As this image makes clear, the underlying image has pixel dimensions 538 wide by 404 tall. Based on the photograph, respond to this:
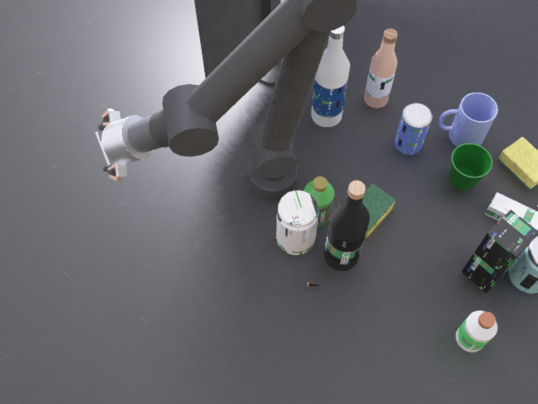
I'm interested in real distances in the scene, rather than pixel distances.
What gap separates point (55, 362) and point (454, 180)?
0.944 metres

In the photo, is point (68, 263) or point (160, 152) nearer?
point (68, 263)

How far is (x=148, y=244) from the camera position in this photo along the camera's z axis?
1453 mm

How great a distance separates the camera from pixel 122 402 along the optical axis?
1.294 m

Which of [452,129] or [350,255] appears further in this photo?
[452,129]

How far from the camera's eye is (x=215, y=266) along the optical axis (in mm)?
1428

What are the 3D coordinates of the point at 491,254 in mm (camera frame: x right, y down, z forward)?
(434, 102, 1282)

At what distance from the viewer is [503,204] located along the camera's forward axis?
1451 mm

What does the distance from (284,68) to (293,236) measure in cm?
35.6

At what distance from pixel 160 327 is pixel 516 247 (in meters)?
0.724

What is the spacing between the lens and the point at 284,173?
1.437 meters

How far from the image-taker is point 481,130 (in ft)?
4.890

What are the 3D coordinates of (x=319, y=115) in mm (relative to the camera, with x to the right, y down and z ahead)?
(119, -205, 1566)

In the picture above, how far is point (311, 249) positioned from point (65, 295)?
0.536 meters

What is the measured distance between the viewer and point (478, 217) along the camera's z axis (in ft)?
4.855

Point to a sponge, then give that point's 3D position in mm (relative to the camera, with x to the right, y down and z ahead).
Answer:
(521, 162), at (577, -91, 1502)

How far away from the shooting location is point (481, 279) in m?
1.372

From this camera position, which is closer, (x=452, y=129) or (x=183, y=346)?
(x=183, y=346)
